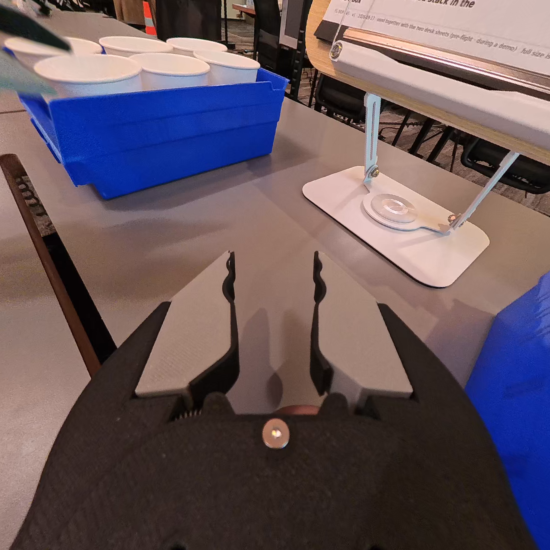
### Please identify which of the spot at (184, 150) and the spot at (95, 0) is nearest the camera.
spot at (184, 150)

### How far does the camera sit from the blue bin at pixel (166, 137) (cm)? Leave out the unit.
26.8

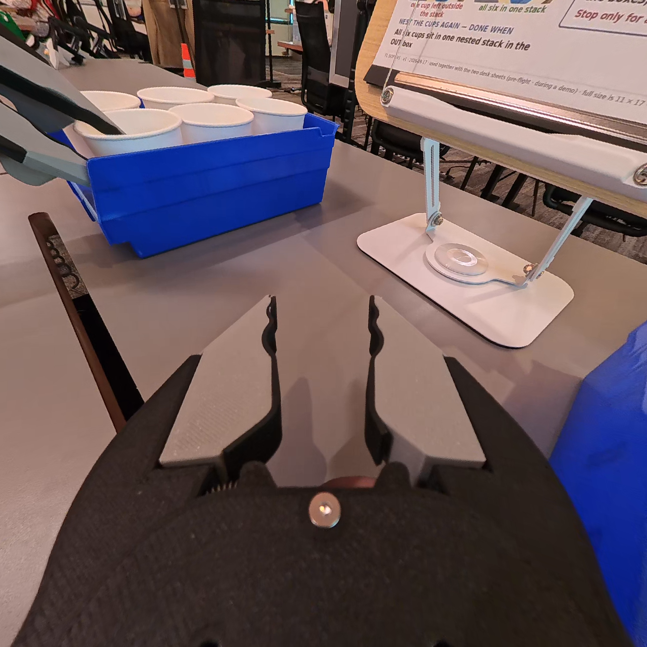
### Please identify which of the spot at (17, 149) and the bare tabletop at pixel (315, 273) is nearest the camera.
spot at (17, 149)

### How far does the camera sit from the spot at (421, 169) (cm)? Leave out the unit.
259.7

